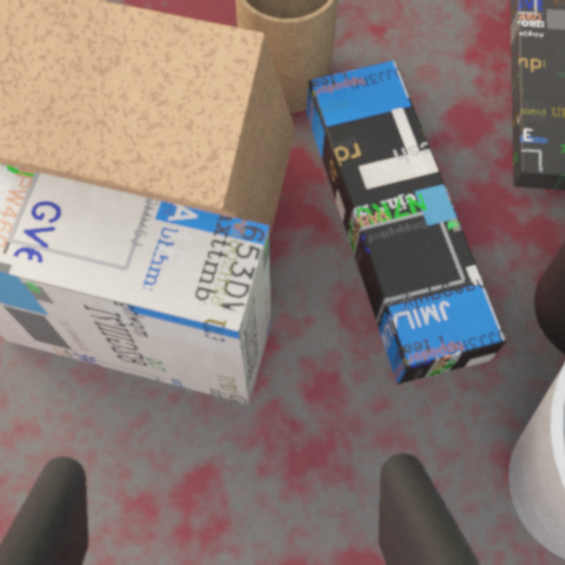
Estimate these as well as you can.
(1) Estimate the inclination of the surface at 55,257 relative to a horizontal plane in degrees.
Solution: ~0 degrees
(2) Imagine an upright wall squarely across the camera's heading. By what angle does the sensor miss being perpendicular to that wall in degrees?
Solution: ~21 degrees
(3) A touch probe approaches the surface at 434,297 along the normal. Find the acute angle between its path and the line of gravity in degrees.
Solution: ~0 degrees
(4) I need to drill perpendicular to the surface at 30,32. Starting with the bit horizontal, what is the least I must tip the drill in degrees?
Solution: ~69 degrees
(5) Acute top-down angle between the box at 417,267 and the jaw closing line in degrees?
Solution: ~76 degrees
